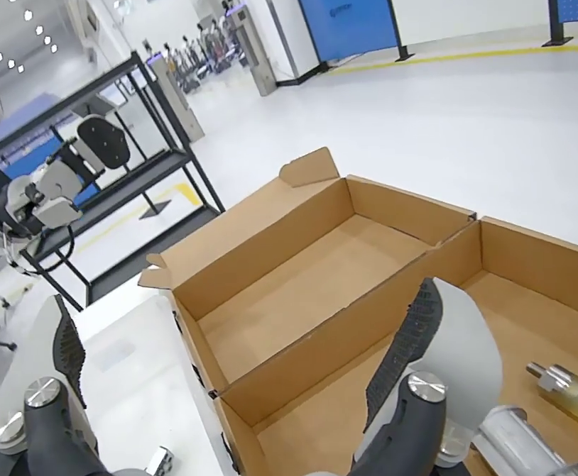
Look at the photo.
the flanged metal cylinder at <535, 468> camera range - 7.9 in
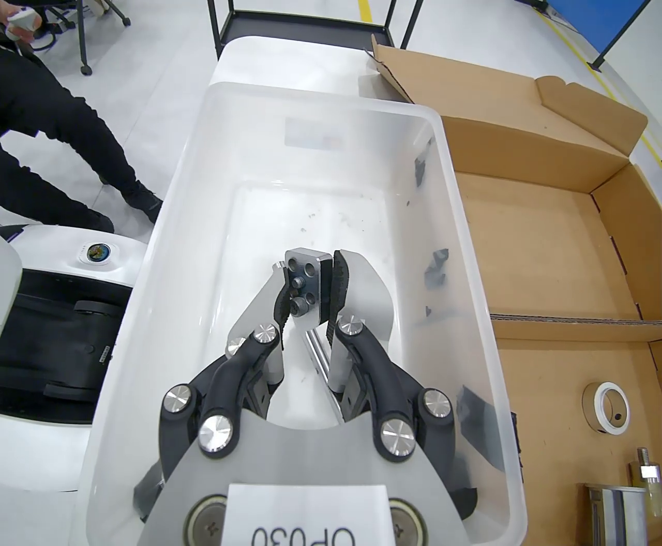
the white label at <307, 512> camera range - 1.9 in
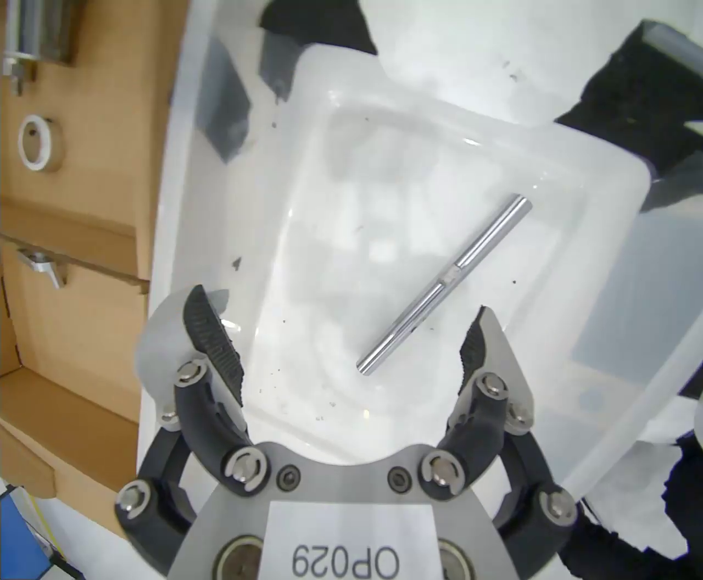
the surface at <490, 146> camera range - 5.9 in
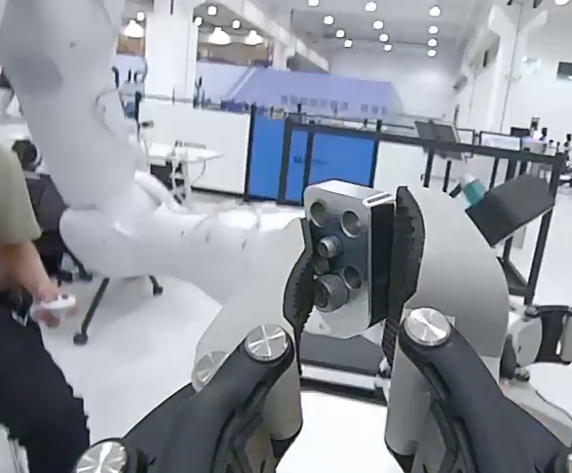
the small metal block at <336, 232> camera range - 4.8 in
